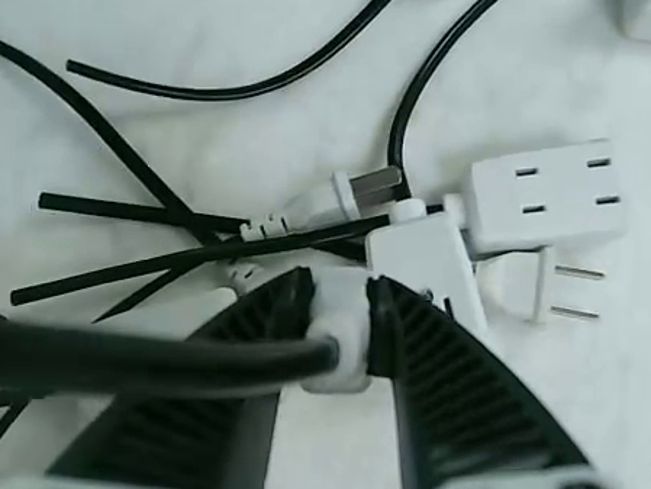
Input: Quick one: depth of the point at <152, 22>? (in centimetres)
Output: ~24.5 cm
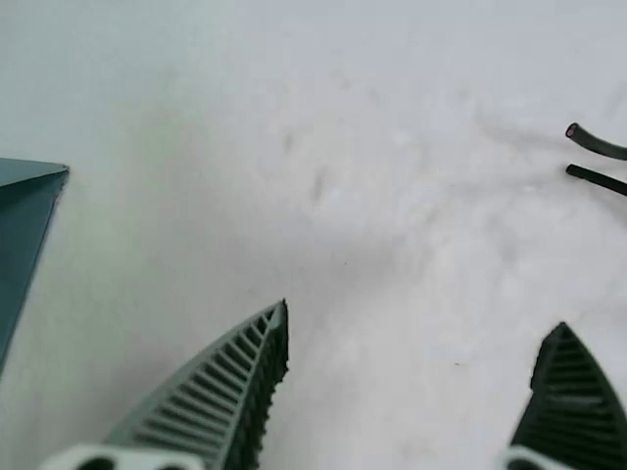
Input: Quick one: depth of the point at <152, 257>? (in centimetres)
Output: ~18.4 cm
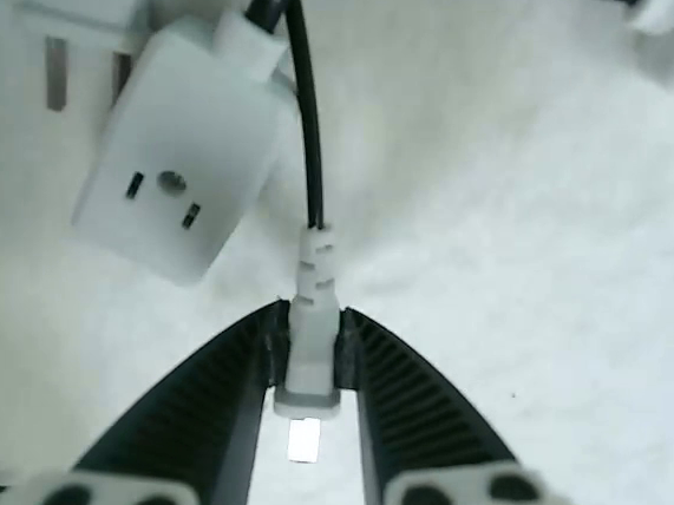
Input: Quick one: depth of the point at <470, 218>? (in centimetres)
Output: ~12.3 cm
